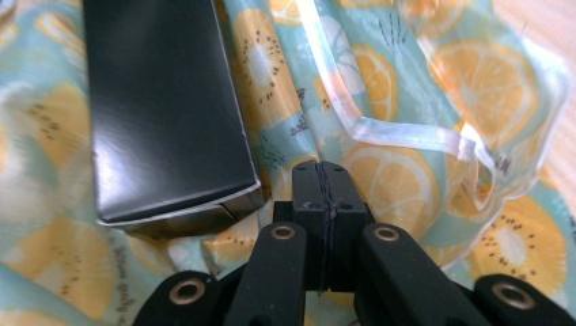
Q1. Distance from camera to the spot at (548, 179) minus distance to the spot at (185, 93): what is it? Answer in mm. Just the number.
A1. 40

Q2. i need the depth for the spot at (108, 133)
Answer in mm. Just the number.
A2. 95

Q3. What depth would a depth sensor at the camera report for the spot at (154, 163)? Answer in mm. Just the number.
A3. 92

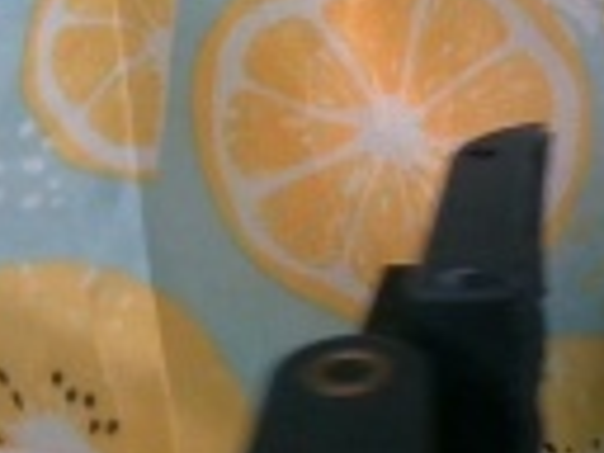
Q4. Distance from camera to the spot at (276, 337) minus distance to the spot at (493, 186): what is it? Answer in mm. Just the number.
A4. 38

Q5. i need the depth for the spot at (563, 92)
Answer in mm. Just the number.
A5. 134

Q6. What depth would a depth sensor at the camera report for the spot at (469, 408)? Answer in mm. Just the number.
A6. 76

